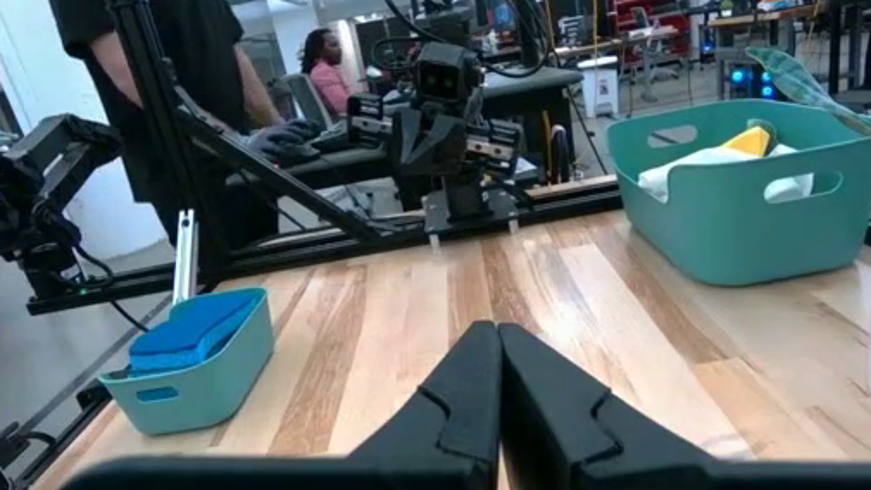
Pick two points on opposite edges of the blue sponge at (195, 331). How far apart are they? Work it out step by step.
Real span ≈ 12.1 cm
Endpoints: (131, 372), (250, 297)
Span in the image = √((250 − 131)² + (372 − 297)²) = 141 px
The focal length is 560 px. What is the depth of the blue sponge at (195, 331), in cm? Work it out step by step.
Depth = focal length × real span ÷ span in the image = 560 × 12.1 ÷ 141 = 48.1 cm
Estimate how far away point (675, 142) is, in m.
0.697
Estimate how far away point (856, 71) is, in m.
4.296
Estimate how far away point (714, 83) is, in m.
4.893
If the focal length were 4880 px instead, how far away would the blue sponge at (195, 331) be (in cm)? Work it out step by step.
Depth = focal length × real span ÷ span in the image = 4880 × 12.1 ÷ 141 = 418.8 cm
